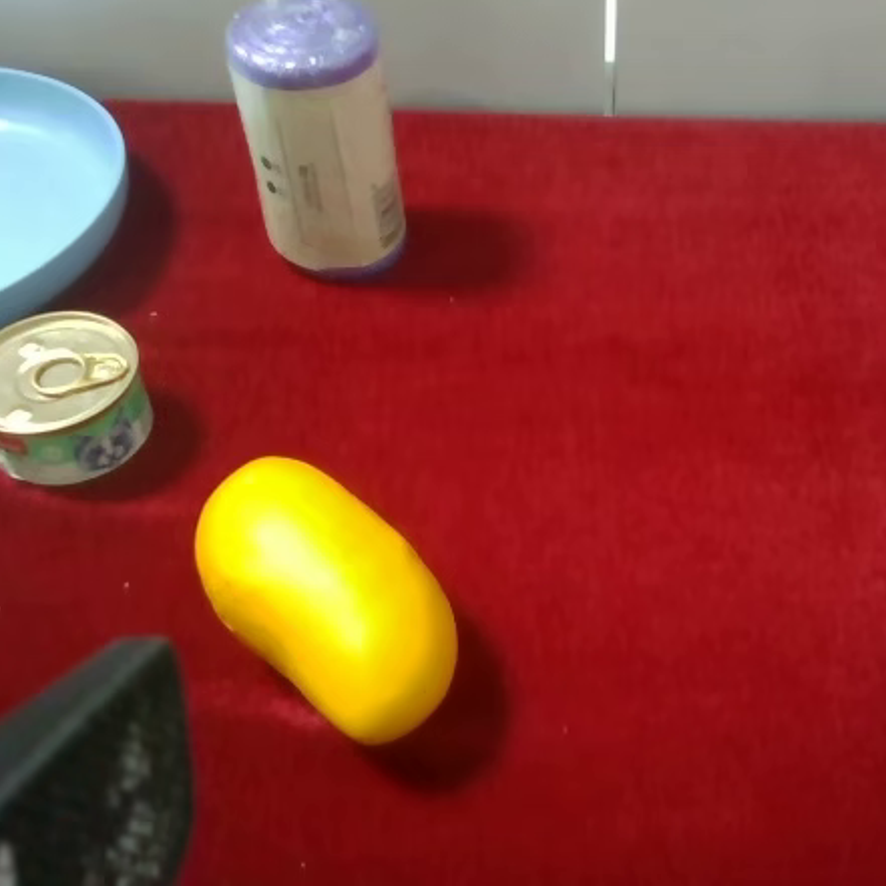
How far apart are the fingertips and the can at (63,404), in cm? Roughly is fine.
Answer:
41
